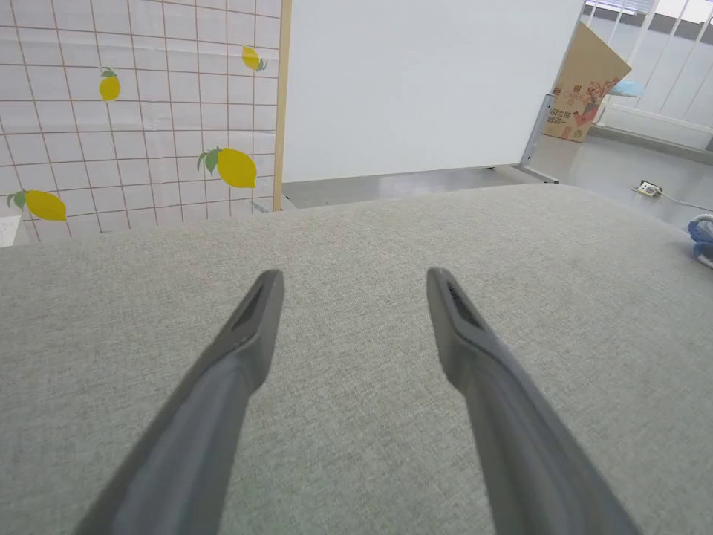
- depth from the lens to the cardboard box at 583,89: 87.8 inches
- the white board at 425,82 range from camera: 41.0 inches
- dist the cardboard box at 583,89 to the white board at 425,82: 70.7 inches
